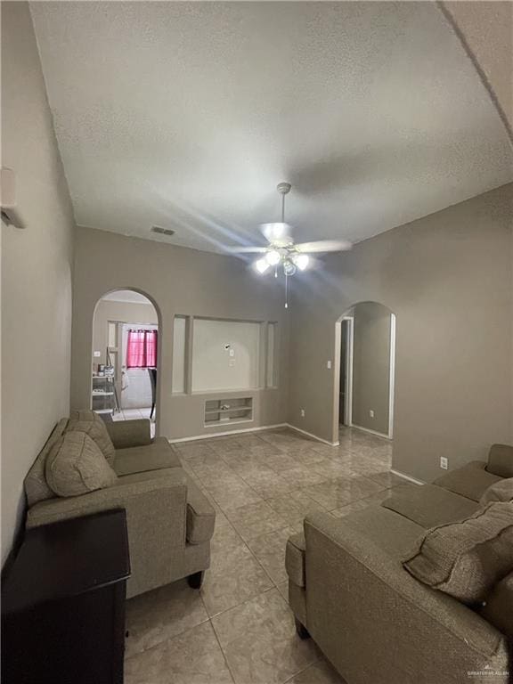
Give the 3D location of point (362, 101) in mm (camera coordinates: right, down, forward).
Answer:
(643, -1463, 1705)

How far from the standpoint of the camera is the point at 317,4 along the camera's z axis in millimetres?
1233

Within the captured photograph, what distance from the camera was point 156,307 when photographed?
167 inches

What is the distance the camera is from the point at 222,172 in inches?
96.8

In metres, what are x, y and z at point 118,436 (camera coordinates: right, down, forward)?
(-1.44, 0.99, 2.92)

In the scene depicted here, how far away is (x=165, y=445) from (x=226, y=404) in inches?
83.6

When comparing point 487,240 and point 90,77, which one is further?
point 487,240

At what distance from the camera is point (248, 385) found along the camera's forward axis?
524 centimetres

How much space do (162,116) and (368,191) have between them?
6.24ft

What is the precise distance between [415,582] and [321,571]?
1.42ft

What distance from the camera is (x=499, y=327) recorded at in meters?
2.58

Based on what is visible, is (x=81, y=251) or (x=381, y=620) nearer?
(x=381, y=620)

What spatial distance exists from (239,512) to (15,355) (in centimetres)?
224

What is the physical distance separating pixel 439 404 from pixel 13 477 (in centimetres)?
353

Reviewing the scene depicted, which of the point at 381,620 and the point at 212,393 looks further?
the point at 212,393

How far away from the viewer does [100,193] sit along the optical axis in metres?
2.91

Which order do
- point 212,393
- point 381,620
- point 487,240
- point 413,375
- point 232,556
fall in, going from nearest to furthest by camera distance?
1. point 381,620
2. point 232,556
3. point 487,240
4. point 413,375
5. point 212,393

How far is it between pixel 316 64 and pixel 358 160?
2.98ft

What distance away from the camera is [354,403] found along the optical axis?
18.2 feet

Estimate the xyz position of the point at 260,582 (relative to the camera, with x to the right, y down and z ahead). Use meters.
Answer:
(0.03, 1.57, 1.83)

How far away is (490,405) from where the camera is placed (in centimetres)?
263

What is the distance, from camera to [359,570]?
108 cm

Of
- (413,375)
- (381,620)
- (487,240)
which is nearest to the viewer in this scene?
(381,620)
